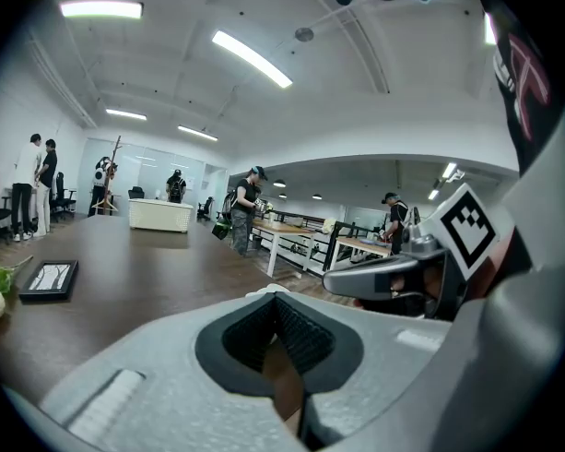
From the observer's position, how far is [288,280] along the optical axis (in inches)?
78.78

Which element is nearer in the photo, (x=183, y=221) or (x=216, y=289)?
(x=216, y=289)

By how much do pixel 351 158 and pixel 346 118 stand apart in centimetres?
82.7

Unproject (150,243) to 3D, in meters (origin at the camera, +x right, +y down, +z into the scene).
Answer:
(-0.510, 0.072, 0.413)

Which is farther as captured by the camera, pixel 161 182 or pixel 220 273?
pixel 161 182

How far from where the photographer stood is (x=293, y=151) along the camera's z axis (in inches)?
114.92

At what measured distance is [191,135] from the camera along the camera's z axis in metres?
3.722

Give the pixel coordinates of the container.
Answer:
(268, 290)

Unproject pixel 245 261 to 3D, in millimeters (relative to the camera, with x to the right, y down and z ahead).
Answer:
(-137, 133, 499)

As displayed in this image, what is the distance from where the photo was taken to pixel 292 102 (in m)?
2.677

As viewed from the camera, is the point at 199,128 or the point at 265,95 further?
the point at 199,128

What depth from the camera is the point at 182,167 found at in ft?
12.571

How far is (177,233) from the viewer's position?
0.630 metres

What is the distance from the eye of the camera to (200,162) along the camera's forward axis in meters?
4.218

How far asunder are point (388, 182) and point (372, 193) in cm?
69.0

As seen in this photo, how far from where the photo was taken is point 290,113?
9.817 ft

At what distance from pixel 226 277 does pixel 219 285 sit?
4.6cm

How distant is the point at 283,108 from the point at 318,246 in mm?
3571
